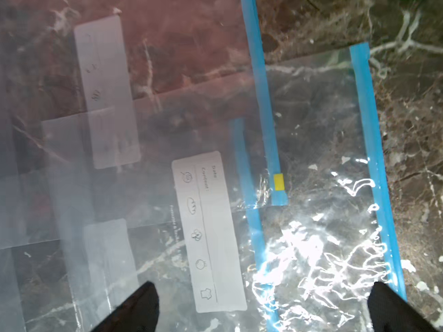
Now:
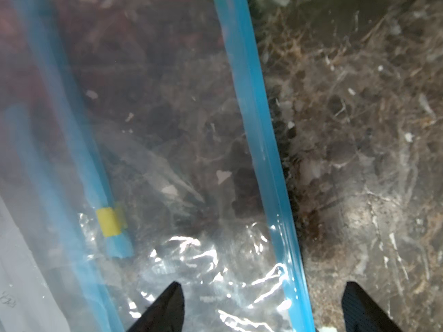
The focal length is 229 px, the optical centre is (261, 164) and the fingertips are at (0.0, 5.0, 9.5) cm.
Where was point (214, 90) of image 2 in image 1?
[345, 114]
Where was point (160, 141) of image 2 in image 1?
[312, 140]
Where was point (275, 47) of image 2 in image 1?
[378, 96]
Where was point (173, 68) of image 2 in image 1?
[325, 103]
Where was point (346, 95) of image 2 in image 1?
[414, 120]
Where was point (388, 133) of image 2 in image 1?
[436, 139]
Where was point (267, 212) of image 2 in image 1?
[372, 177]
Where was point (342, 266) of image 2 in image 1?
[413, 216]
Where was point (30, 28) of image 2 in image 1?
[255, 82]
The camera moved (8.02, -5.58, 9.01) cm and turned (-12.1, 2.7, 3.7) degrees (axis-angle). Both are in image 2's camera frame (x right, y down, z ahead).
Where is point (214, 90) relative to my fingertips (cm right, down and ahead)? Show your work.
In image 1: (345, 114)
Lens distortion: small
Corrected for the turn = (345, 114) rotated by (12.1, -2.7, -3.7) degrees = (333, 56)
Disparity in x = 333 - 214 = 119 px
Pixels from centre = 333 - 261 = 72 px
Depth = (focal length * move right - pixels from centre * move ahead) / disparity = (229 * 8.02 - 72 * 9.01) / 119 = (1836.58 - 648.72) / 119 = 1187.86 / 119 = 10.0 cm
Right of the camera ~ -2.1 cm
Down from the camera ~ -3.0 cm
From the fingertips = (right, down, depth) - fingertips = (-2.1, -3.0, 10.0) - (0.0, 5.0, 9.5) = (-2.1, -8.0, 0.5) cm
Between the fingers? no
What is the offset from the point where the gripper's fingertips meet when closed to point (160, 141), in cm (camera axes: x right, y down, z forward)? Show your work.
In image 1: (312, 140)
Lens distortion: small
Corrected for the turn = (312, 140) rotated by (12.1, -2.7, -3.7) degrees = (300, 87)
Disparity in x = 300 - 160 = 140 px
Pixels from centre = 300 - 261 = 39 px
Depth = (focal length * move right - pixels from centre * move ahead) / disparity = (229 * 8.02 - 39 * 9.01) / 140 = (1836.58 - 351.39) / 140 = 1485.19 / 140 = 10.6 cm
Right of the camera = (x - centre x) * depth / focal length = (160 - 261) * 10.6 / 229 = -4.7 cm
Down from the camera = (y - centre y) * depth / focal length = (141 - 164) * 10.6 / 229 = -1.1 cm
From the fingertips = (right, down, depth) - fingertips = (-4.7, -1.1, 10.6) - (0.0, 5.0, 9.5) = (-4.7, -6.1, 1.1) cm
Between the fingers? no
